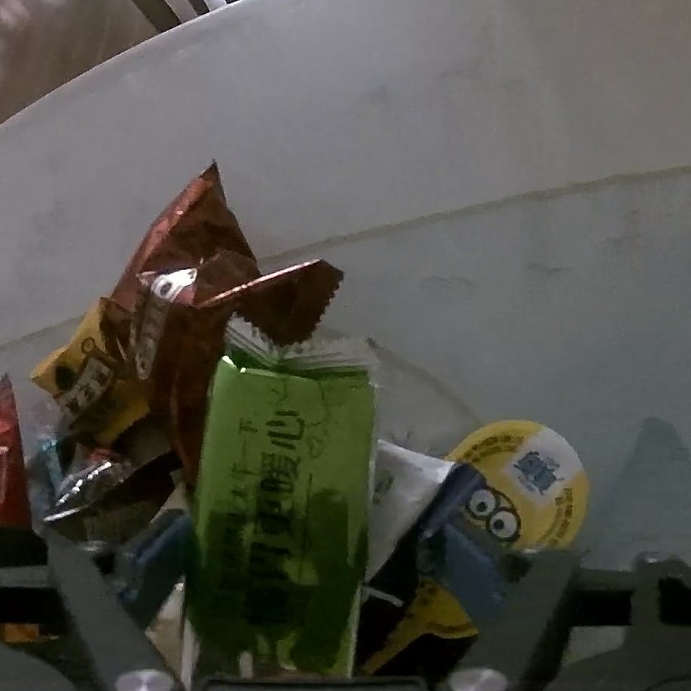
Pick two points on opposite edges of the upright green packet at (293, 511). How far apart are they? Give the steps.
Real size ≈ 3.8 cm
Endpoints: (192, 504), (367, 517)
Size in pixels = √((367 - 192)² + (517 - 504)²) = 175 px
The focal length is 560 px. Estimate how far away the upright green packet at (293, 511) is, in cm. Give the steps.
Depth = focal length · real size / size in pixels = 560 · 3.8 / 175 = 12.2 cm
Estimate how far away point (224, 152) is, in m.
0.249
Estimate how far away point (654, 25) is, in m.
0.188
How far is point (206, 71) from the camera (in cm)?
26.8
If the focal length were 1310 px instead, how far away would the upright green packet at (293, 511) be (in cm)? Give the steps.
Depth = focal length · real size / size in pixels = 1310 · 3.8 / 175 = 28.4 cm
